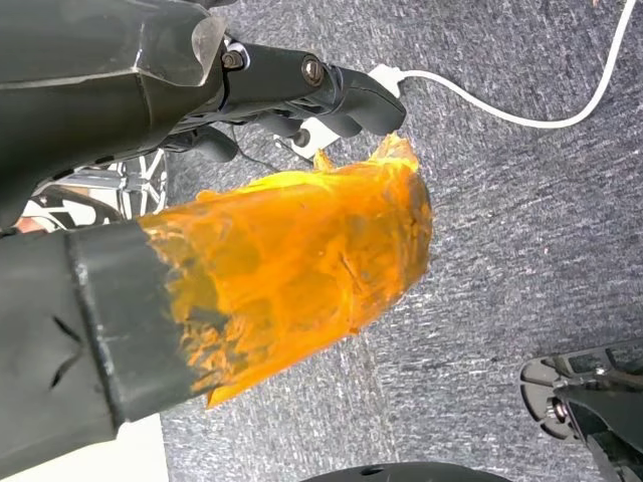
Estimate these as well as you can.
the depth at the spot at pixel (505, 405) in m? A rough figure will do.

0.58 m

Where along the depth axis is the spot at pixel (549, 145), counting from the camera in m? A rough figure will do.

0.54 m

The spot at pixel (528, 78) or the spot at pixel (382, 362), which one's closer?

The spot at pixel (528, 78)

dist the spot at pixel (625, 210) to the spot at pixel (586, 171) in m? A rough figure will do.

0.06 m

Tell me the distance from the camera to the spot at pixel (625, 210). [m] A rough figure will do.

0.49 m

